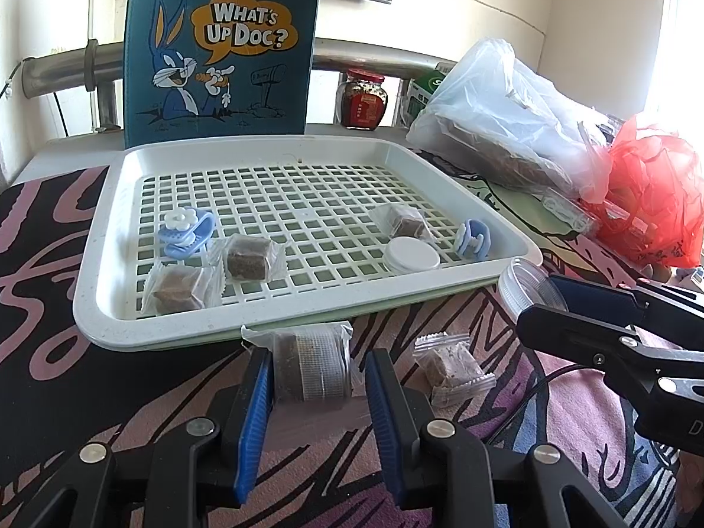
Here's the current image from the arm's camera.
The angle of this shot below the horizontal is 36 deg.
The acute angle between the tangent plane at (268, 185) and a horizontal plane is 2 deg.
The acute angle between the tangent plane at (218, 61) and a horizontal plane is 84 deg.
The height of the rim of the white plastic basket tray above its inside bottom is 2.8 cm.
